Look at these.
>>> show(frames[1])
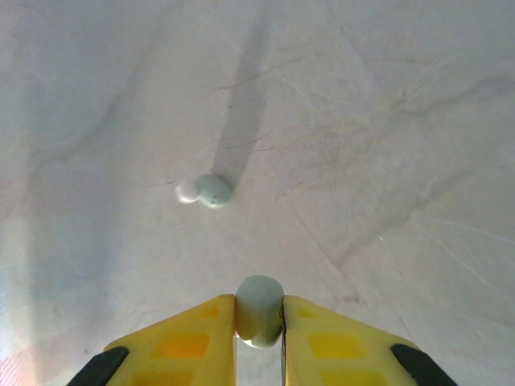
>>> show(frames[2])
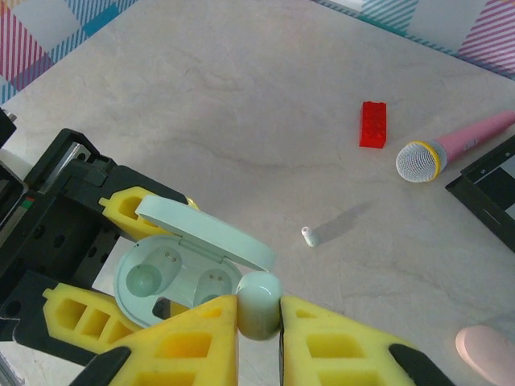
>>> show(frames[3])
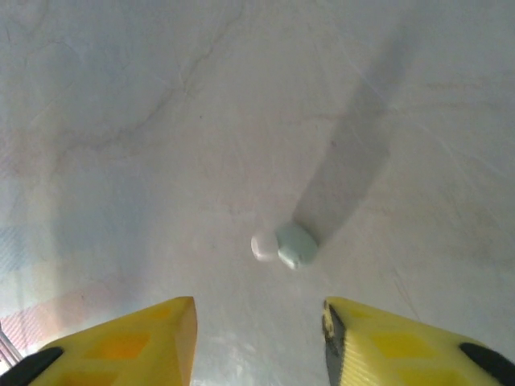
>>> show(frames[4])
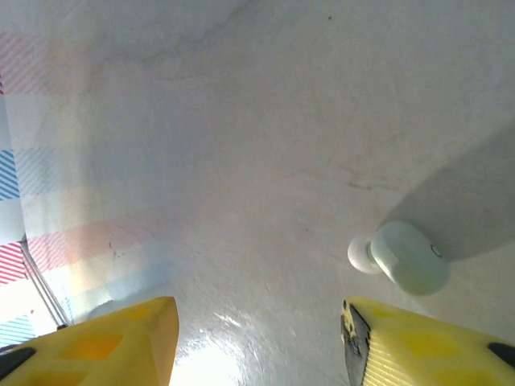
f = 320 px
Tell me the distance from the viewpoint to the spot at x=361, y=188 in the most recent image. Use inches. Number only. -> 4.0
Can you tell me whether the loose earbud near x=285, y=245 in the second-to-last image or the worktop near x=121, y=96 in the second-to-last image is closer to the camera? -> loose earbud
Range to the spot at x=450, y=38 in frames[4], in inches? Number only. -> 3.1
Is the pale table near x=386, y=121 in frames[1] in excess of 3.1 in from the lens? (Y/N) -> Y
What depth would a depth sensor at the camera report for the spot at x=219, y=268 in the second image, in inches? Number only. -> 5.6
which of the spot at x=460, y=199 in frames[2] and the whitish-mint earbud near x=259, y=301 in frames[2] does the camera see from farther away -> spot at x=460, y=199 in frames[2]
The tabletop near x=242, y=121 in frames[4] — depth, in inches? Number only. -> 5.2
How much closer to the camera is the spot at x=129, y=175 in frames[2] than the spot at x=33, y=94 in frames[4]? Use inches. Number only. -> 7.1
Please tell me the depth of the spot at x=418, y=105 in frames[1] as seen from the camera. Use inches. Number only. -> 4.7
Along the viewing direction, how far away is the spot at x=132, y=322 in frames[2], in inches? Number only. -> 5.3
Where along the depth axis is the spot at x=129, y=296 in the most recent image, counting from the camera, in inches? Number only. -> 10.1
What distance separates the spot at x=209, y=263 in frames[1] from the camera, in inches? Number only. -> 7.4
